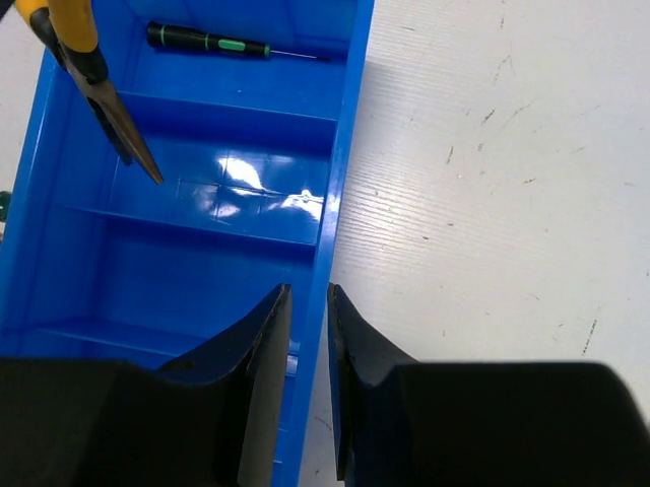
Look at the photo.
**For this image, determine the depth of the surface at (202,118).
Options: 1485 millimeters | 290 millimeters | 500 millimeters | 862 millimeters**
290 millimeters

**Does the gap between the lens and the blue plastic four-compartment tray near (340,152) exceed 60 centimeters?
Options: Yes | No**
No

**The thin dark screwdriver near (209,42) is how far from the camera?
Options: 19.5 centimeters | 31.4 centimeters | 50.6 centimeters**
31.4 centimeters

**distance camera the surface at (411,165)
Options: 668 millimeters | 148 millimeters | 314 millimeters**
314 millimeters

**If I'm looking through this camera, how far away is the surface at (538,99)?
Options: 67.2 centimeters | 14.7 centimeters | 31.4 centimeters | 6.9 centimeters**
31.4 centimeters

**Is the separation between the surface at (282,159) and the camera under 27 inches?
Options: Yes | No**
Yes

